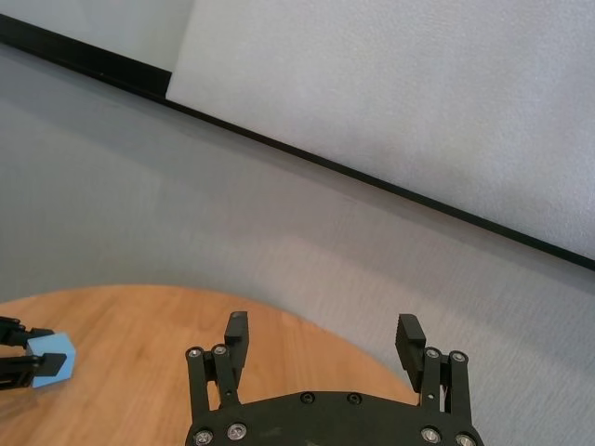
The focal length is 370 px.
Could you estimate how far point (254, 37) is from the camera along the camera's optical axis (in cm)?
52.2

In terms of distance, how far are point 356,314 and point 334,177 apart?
0.209 meters

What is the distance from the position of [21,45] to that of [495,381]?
1.040m

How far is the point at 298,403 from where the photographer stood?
0.109 m

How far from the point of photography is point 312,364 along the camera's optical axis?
48.1 centimetres

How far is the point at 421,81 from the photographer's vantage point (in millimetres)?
456

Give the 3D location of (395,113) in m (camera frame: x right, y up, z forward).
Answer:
(0.127, 0.144, 0.472)

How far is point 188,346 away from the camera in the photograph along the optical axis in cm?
43.5

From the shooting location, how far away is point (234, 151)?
0.600 meters

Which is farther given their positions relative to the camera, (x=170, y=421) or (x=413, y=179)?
(x=413, y=179)

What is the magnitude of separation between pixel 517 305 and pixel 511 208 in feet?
0.423

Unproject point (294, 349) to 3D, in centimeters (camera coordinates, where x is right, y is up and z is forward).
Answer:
(-0.4, -17.0, 49.8)

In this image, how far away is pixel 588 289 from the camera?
1.421ft

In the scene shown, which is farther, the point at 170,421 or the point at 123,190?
the point at 123,190

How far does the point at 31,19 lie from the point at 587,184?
99.4 cm

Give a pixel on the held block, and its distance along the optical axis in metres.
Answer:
(71, 354), 0.327 metres

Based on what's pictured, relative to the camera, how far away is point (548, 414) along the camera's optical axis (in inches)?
18.43

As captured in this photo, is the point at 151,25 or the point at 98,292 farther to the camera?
the point at 151,25
